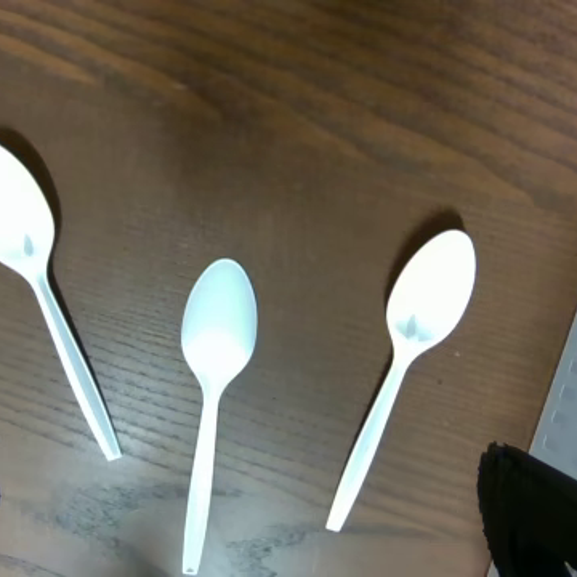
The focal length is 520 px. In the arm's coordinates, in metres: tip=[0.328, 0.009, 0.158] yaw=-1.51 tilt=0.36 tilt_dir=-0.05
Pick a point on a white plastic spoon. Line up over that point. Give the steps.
White plastic spoon: at (220, 314)
Where the gripper would land: (214, 324)
Error right in the picture ≈ 0.002 m
Error up in the picture ≈ 0.005 m
Picture right, in the arm's axes = (cos(yaw), sin(yaw)) = (cos(-1.51), sin(-1.51)) = (0.061, -0.998)
Picture up, in the arm's axes = (-sin(yaw), cos(yaw)) = (0.998, 0.061)
Move = error right × picture right + error up × picture up = 0.002 × (0.061, -0.998) + 0.005 × (0.998, 0.061) = (0.005, -0.002) m
Goal = tip + move = (0.328, 0.009) + (0.005, -0.002) = (0.333, 0.007) m
Length of the move = √(0.005² + (-0.002)²) = 0.005 m
Lined up before moving (within 0.02 m)? 0.005 < 0.02, so yes
